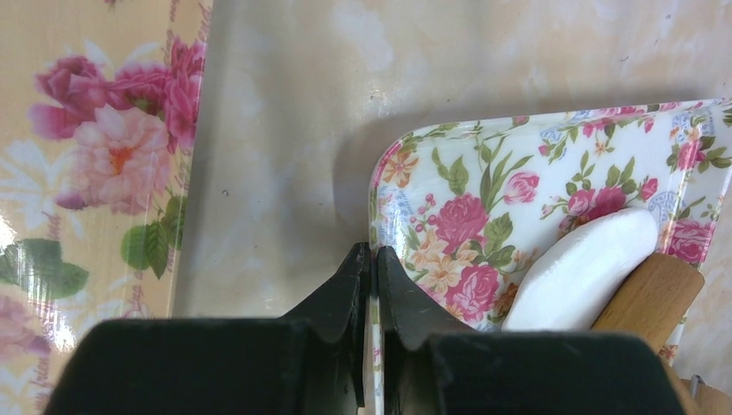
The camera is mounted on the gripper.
How far apart, point to point, are pixel [699, 261] and pixel [615, 206]?
1. 3.8 cm
2. 1.8 cm
3. 7.7 cm
4. 15.8 cm
-> 3
Along the viewing direction, how far away is pixel [699, 261]?
1. 22.1 cm
2. 13.1 cm
-> 1
Let me know the depth of pixel [51, 233].
1. 10.9 cm
2. 23.7 cm
3. 51.2 cm
4. 110.8 cm
-> 1
What is the Euclidean distance between pixel [658, 272] and pixel [564, 118]?
1. 11.4 cm
2. 5.5 cm
-> 1
Estimate the true distance between pixel [351, 143] and pixel [51, 233].
1. 6.0 cm
2. 9.7 cm
3. 15.7 cm
4. 3.7 cm
-> 2
Tell me the distance from the viewpoint to pixel [564, 118].
1. 15.6 cm
2. 3.7 cm
3. 32.3 cm
4. 7.6 cm
-> 1
